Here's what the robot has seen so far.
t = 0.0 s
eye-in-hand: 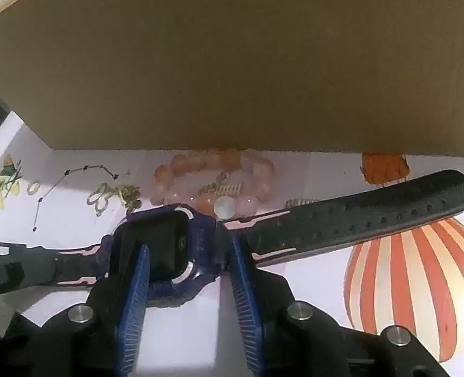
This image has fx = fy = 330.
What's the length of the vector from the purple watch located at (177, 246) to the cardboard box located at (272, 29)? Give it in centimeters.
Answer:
8.7 cm
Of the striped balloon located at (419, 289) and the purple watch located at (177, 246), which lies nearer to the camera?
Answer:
the striped balloon
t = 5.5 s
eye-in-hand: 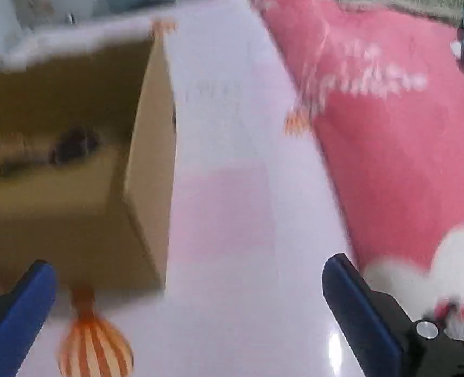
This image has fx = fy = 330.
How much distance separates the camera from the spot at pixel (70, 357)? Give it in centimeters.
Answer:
20.6 cm
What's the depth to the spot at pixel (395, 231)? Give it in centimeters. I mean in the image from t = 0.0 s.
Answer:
11.8 cm
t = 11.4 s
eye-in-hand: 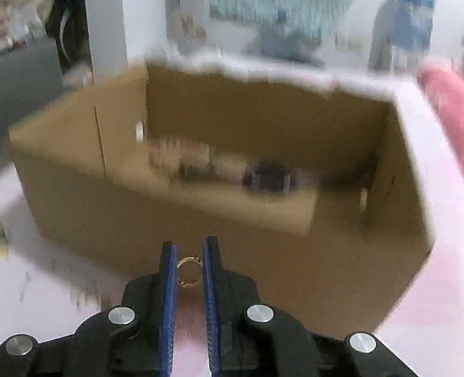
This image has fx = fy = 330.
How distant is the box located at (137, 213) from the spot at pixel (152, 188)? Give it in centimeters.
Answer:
2.9 cm
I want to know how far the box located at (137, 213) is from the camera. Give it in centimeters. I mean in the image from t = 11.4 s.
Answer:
20.2 cm
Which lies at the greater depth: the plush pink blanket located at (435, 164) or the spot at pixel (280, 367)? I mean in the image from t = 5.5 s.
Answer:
the plush pink blanket located at (435, 164)
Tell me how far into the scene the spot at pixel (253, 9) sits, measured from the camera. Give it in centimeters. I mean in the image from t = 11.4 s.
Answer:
191.7 cm
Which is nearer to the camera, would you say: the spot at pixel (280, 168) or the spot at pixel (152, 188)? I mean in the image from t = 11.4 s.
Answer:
the spot at pixel (152, 188)
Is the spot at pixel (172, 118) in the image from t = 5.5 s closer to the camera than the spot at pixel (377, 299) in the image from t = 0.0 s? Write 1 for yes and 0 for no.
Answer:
0
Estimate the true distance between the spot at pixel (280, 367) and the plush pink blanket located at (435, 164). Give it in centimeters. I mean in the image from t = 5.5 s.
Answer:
22.1 cm
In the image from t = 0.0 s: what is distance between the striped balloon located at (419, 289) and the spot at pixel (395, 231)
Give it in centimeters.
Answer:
2.5 cm
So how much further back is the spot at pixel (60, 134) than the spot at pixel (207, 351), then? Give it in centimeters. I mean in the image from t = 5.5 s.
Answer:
16.0 cm
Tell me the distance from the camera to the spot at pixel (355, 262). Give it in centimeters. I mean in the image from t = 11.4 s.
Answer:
16.5 cm
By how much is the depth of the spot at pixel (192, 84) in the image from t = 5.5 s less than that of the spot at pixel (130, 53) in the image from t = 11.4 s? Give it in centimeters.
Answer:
133.0 cm
